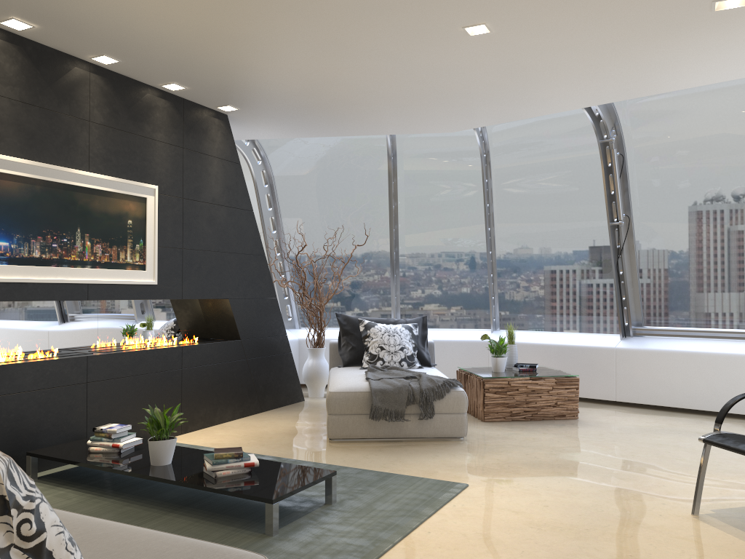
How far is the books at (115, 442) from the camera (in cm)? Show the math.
Edges: (87, 447), (142, 441)
Real size ≈ 35.6 cm
Size in pixels = sqrt((142 - 87)^2 + (447 - 441)^2) = 55 px
Focal length ≈ 650 px
Depth = focal length * real size / size in pixels = 650 * 35.6 / 55 = 420.7 cm
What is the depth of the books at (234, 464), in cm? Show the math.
Edges: (203, 465), (259, 464)
Real size ≈ 31.7 cm
Size in pixels = sqrt((259 - 203)^2 + (465 - 464)^2) = 56 px
Depth = focal length * real size / size in pixels = 650 * 31.7 / 56 = 367.9 cm
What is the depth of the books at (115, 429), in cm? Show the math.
Edges: (93, 429), (131, 427)
Real size ≈ 24.8 cm
Size in pixels = sqrt((131 - 93)^2 + (429 - 427)^2) = 38 px
Depth = focal length * real size / size in pixels = 650 * 24.8 / 38 = 424.2 cm
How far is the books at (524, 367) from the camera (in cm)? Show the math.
Edges: (513, 368), (537, 368)
Real size ≈ 24.1 cm
Size in pixels = 537 - 513 = 24 px
Depth = focal length * real size / size in pixels = 650 * 24.1 / 24 = 652.7 cm
